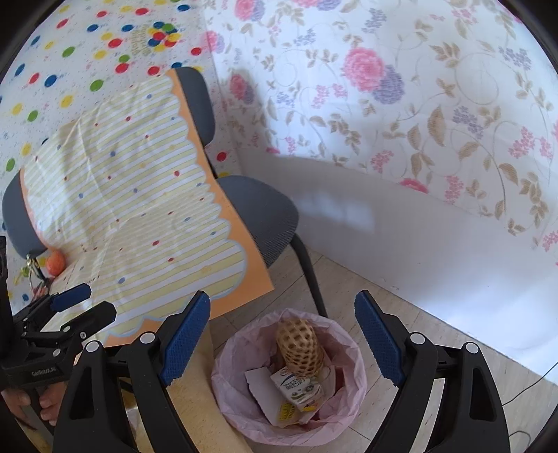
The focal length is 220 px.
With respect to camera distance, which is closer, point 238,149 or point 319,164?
point 319,164

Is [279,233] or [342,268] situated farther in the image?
[342,268]

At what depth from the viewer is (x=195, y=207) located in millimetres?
419

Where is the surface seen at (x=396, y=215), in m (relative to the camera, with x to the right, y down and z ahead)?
(0.307, -0.057, 0.511)

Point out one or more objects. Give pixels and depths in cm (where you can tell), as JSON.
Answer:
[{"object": "grey chair", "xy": [258, 209], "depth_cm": 34.7}, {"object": "pink liner", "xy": [349, 369], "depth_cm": 31.3}, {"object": "cable", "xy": [528, 387]}, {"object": "floral covering", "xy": [419, 122], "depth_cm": 32.9}, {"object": "tan foam net sleeve", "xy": [300, 348]}, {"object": "striped dotted cloth", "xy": [140, 195], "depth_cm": 46.3}]

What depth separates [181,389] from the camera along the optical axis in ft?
0.799

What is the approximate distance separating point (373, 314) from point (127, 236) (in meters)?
0.491

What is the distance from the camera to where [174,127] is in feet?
1.450

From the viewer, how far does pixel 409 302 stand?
634 millimetres

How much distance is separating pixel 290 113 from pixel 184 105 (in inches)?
12.17

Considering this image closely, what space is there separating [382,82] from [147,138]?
22.16 inches

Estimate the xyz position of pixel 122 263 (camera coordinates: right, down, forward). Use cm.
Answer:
(-29.1, 4.7, 31.2)

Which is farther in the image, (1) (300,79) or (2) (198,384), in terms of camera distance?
(1) (300,79)

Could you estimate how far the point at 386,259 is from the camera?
24.56 inches

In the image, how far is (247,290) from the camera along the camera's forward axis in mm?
270

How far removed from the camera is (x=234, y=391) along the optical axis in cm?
32.8

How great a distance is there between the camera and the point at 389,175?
0.464 metres

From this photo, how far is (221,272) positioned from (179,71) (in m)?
0.541
